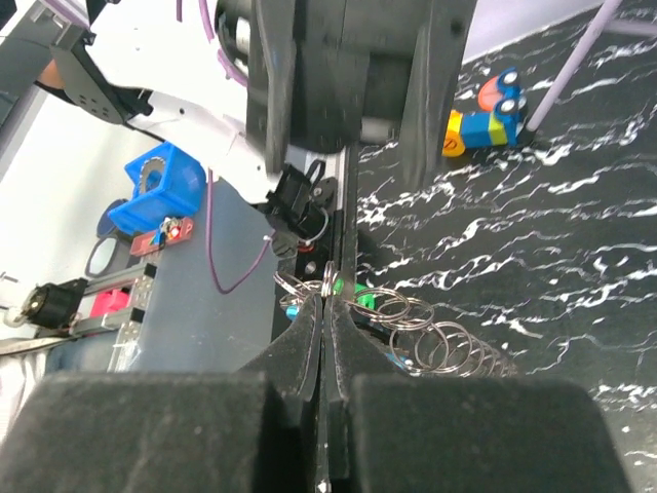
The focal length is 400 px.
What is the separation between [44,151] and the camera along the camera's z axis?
2185mm

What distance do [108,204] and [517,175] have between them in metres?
2.51

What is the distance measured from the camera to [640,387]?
14.56 inches

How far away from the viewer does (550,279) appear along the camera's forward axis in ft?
1.49

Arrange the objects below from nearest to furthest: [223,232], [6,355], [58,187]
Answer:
[223,232] → [6,355] → [58,187]

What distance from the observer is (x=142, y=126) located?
459mm

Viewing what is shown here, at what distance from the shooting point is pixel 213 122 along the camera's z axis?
0.50 m

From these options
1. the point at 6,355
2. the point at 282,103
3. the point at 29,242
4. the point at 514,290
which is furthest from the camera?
the point at 29,242

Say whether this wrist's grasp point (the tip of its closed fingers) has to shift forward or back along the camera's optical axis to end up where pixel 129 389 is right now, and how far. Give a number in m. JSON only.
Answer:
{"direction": "back", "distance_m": 0.117}

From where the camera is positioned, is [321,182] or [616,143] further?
[321,182]

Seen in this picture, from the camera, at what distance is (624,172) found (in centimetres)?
45.7

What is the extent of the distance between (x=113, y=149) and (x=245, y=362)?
2.32 meters

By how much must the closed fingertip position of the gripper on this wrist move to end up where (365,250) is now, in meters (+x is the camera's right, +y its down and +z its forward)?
(0.058, -0.020, 0.470)

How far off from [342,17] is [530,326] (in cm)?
38.8

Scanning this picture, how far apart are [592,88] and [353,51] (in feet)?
1.59

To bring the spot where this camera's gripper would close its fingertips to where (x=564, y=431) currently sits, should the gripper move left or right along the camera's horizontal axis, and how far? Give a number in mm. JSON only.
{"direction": "right", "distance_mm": 19}

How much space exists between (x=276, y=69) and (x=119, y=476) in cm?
15.7

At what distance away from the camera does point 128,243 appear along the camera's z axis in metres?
2.16

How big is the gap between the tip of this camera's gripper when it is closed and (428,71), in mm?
103

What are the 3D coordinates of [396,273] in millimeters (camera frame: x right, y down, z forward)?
(96, 33, 570)

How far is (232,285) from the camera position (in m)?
0.76

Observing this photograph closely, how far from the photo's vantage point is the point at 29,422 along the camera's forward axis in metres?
0.03

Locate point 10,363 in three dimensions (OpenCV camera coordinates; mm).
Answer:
(-752, 266, 940)

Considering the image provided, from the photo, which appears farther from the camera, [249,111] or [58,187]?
[58,187]

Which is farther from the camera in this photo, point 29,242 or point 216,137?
point 29,242

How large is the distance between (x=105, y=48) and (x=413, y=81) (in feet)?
1.01

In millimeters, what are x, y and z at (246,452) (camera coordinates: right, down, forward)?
(-6, 15, 31)
